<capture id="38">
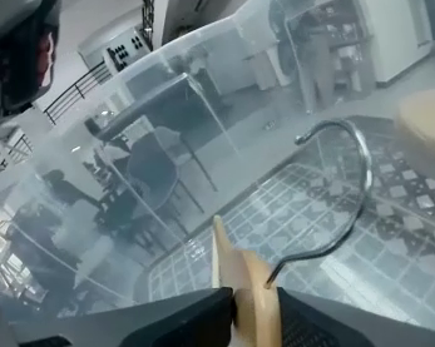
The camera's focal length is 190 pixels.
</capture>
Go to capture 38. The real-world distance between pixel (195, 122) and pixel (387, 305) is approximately 35.3 centimetres.
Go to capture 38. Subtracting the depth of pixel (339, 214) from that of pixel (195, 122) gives 10.2 centimetres.
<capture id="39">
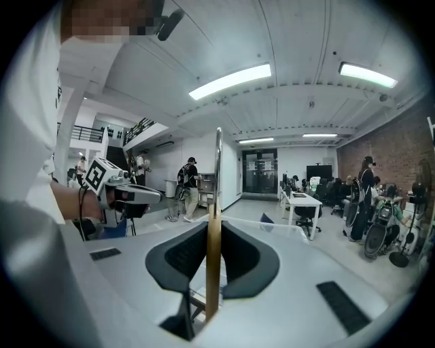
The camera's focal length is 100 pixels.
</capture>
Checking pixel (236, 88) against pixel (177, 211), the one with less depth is pixel (236, 88).
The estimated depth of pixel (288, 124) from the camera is 281.0 centimetres.
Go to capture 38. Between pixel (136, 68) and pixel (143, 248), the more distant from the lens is pixel (143, 248).
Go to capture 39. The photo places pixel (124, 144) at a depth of 544.1 centimetres.
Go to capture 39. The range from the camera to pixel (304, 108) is 183.7 centimetres.
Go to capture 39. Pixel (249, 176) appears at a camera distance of 538.7 centimetres.
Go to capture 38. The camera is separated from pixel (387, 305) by 10.0 centimetres.
